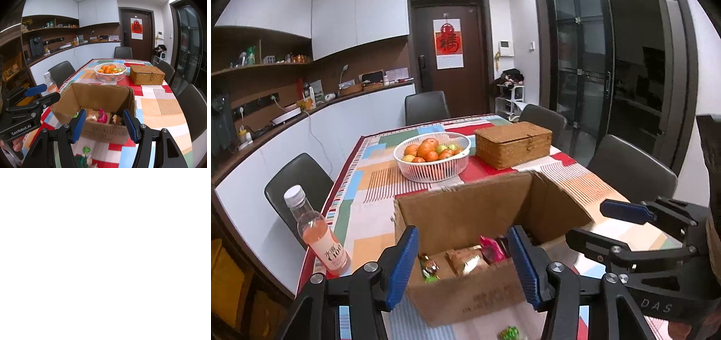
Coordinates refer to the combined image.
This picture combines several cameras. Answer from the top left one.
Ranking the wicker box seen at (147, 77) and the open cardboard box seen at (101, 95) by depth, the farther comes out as the wicker box.
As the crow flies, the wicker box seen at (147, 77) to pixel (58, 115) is 53.2 cm.
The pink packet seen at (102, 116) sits 28.5 cm from the camera.
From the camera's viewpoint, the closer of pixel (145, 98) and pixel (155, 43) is pixel (145, 98).
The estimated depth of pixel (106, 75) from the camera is 53.0 cm.
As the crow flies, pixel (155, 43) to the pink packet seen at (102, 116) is 237.2 cm.
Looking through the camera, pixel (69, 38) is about 169.9 cm away.
